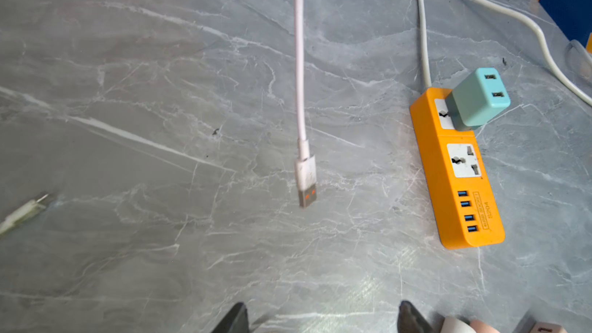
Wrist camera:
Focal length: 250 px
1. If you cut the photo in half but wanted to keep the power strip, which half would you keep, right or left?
right
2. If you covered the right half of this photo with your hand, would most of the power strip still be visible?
no
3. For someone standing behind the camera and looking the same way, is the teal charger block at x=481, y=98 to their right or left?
right
